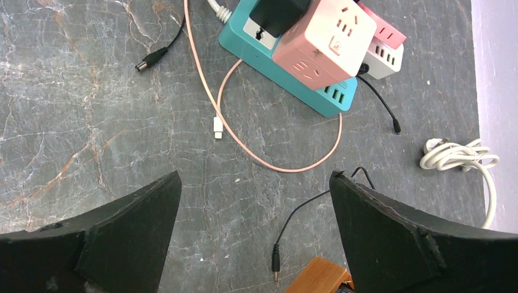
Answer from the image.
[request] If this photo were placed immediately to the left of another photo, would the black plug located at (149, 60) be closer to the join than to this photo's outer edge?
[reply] no
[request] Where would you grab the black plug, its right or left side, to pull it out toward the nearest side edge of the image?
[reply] left
